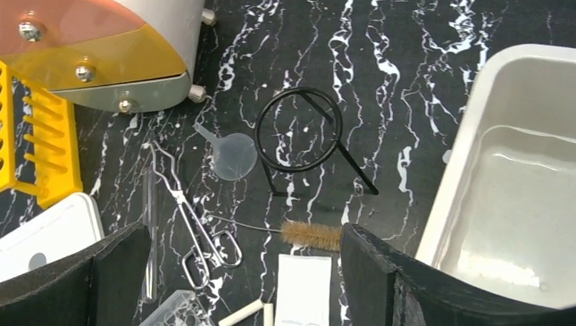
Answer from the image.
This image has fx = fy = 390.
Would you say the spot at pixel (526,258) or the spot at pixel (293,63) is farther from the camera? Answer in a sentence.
Measured from the camera, the farther of the spot at pixel (526,258) and the spot at pixel (293,63) is the spot at pixel (293,63).
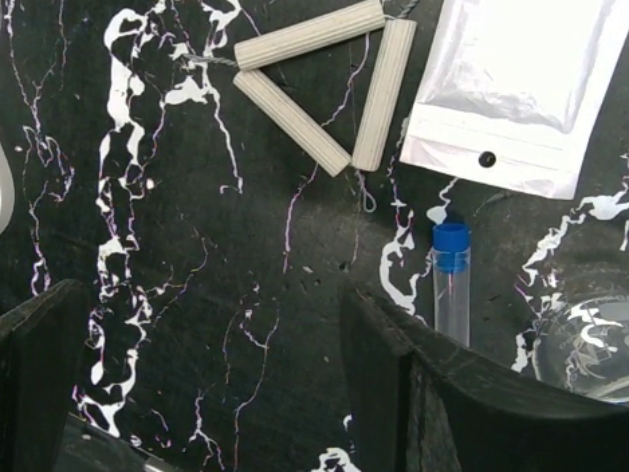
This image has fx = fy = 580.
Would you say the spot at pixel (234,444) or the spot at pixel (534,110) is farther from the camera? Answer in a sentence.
Measured from the camera, the farther of the spot at pixel (234,444) and the spot at pixel (534,110) is the spot at pixel (234,444).
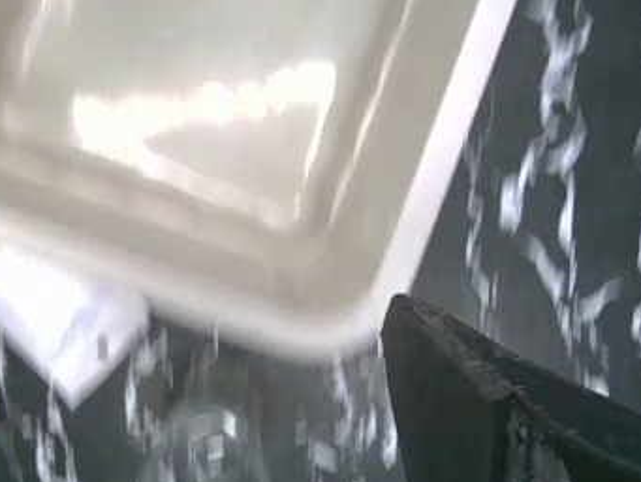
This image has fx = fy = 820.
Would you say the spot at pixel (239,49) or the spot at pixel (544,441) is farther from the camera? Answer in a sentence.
Measured from the camera, the farther of the spot at pixel (239,49) and the spot at pixel (544,441) is the spot at pixel (239,49).
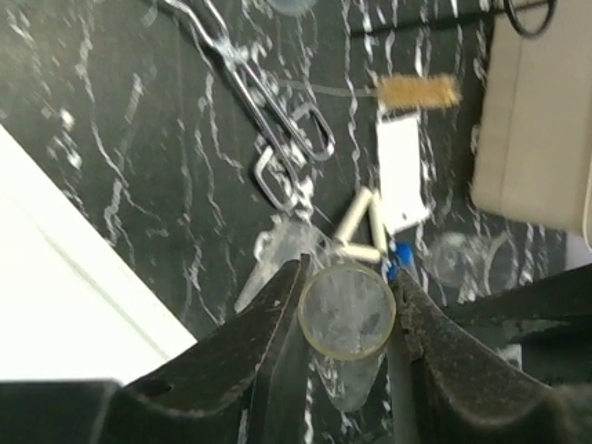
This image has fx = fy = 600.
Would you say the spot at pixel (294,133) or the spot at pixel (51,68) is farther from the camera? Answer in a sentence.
Measured from the camera, the farther of the spot at pixel (294,133) and the spot at pixel (51,68) is the spot at pixel (294,133).
